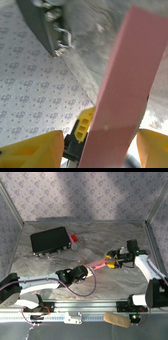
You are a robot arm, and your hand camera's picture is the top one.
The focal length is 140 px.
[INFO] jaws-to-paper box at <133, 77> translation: Right: 1.8 cm, up: 4.3 cm and back: 0.1 cm.
